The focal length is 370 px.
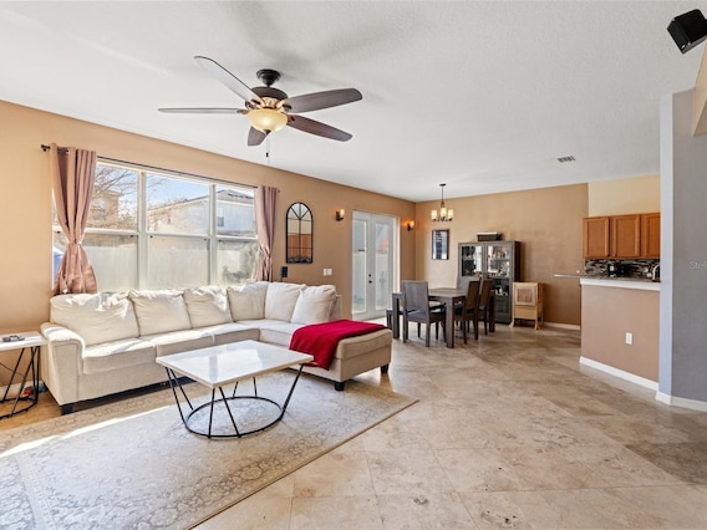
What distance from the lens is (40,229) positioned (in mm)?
3408

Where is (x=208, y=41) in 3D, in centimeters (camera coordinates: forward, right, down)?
(237, -94, -144)

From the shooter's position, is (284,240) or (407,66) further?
(284,240)

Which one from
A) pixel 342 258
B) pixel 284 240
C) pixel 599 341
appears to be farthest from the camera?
pixel 342 258

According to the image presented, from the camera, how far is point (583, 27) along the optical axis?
7.60ft

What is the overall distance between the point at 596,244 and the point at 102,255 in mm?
7157

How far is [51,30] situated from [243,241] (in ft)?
10.8

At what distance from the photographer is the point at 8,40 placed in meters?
2.31

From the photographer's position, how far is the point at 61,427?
8.79 feet

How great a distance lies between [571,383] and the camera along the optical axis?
391cm

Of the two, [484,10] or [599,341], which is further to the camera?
[599,341]

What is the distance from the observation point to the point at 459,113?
3578 millimetres

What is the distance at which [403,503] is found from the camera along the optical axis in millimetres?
1957

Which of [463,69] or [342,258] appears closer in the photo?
[463,69]

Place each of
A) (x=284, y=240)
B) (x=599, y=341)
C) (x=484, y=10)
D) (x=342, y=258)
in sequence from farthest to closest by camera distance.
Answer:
1. (x=342, y=258)
2. (x=284, y=240)
3. (x=599, y=341)
4. (x=484, y=10)

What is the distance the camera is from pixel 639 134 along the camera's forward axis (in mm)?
4299

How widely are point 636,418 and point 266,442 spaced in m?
2.89

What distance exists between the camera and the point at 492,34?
7.71ft

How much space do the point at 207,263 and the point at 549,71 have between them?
4.21 m

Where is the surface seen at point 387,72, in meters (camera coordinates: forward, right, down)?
(2.80, 0.25, -1.43)

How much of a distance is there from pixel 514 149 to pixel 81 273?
510cm

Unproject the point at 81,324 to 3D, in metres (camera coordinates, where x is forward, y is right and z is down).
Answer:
(3.29, -2.49, 0.54)

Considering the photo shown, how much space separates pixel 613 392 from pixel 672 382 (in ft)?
1.55
